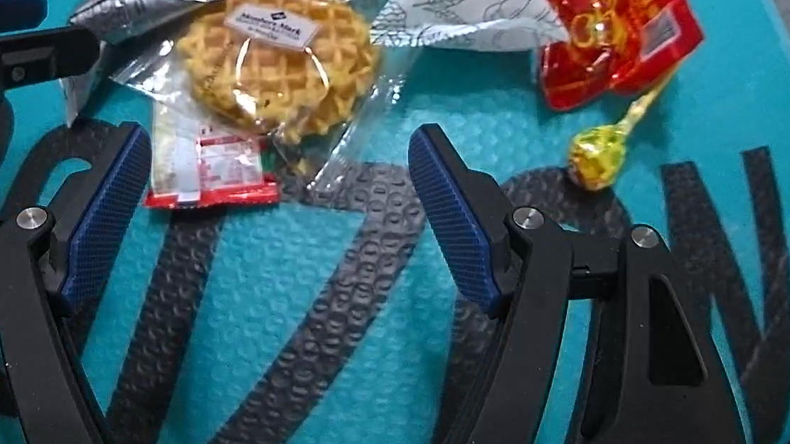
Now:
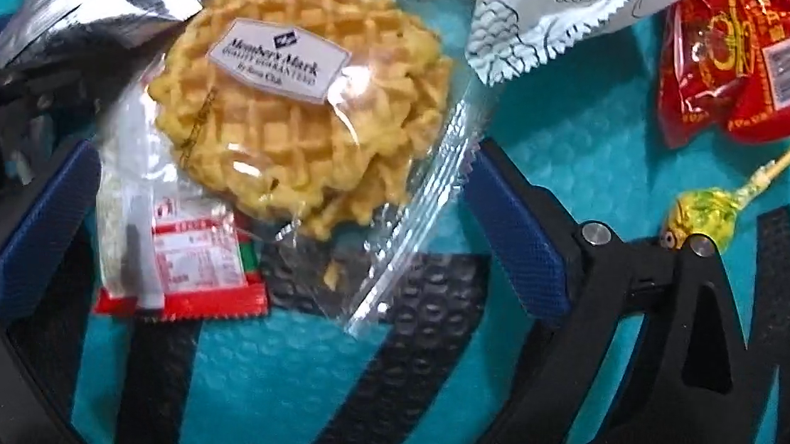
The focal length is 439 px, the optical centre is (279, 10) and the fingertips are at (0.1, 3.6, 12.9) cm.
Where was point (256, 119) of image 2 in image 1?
[257, 62]
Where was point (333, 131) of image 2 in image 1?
[307, 70]
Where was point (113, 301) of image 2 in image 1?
[157, 198]
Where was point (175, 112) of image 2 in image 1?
[201, 57]
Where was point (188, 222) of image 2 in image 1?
[224, 137]
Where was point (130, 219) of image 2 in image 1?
[179, 136]
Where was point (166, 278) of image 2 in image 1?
[204, 177]
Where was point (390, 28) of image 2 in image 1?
[343, 17]
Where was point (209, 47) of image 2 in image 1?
[224, 18]
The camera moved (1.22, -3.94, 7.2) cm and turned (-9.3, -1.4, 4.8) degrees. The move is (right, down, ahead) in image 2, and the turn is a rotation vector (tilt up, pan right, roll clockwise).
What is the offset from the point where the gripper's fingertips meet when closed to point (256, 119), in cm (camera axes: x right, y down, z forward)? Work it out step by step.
Same point in image 1: (257, 62)
Lens distortion: small
With the camera's turn undone = (257, 62) rotated by (9.3, 1.4, -4.8) degrees = (269, -8)
Parallax in y = -8 - 119 = -127 px
Pixels from centre = -8 - 10 = -18 px
Depth = (focal length * move down - pixels from centre * move ahead) / parallax = (439 * (-3.94) - (-18) * 7.2) / (-127) = (-1729.66 - (-129.6)) / (-127) = -1600.06 / (-127) = 12.6 cm
Right of the camera = (x - centre x) * depth / focal length = (256 - 279) * 12.6 / 439 = -0.7 cm
Down from the camera = (y - centre y) * depth / focal length = (119 - 10) * 12.6 / 439 = 3.1 cm
From the fingertips = (right, down, depth) - fingertips = (-0.7, 3.1, 12.6) - (0.1, 3.6, 12.9) = (-0.8, -0.5, -0.3) cm
Between the fingers? yes
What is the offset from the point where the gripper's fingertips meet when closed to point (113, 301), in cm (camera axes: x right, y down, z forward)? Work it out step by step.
Same point in image 1: (157, 198)
Lens distortion: too large to triangulate
Estimated depth ≈ 11.5 cm
Right of the camera ≈ -5.5 cm
Down from the camera ≈ 9.7 cm
From the fingertips = (right, down, depth) - fingertips = (-5.5, 9.7, 11.5) - (0.1, 3.6, 12.9) = (-5.6, 6.1, -1.4) cm
Between the fingers? no
